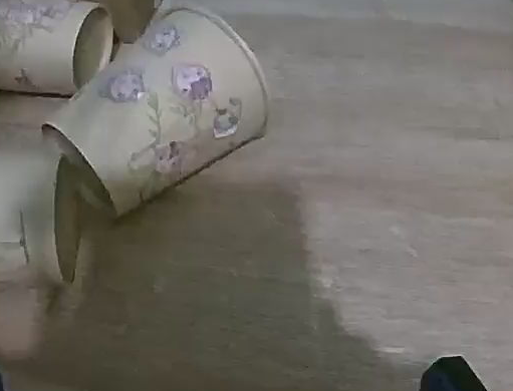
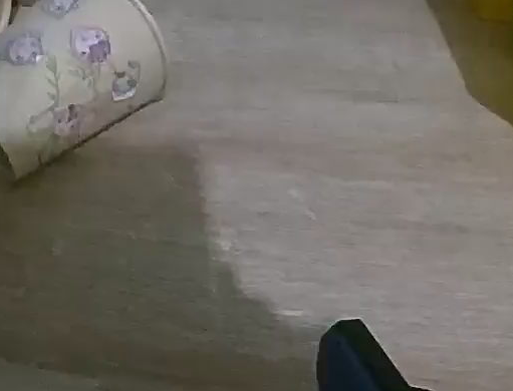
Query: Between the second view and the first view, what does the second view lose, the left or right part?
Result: left
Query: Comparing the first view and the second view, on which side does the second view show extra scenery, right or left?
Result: right
